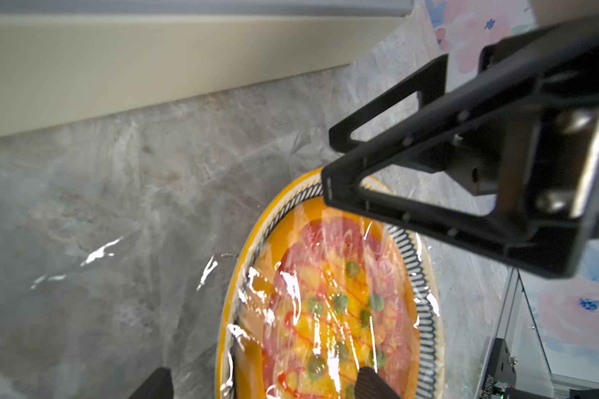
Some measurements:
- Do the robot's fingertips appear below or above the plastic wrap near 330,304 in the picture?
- below
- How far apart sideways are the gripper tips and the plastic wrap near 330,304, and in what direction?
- right: 3.9 cm
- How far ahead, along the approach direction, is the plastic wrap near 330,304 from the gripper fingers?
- 5.7 cm
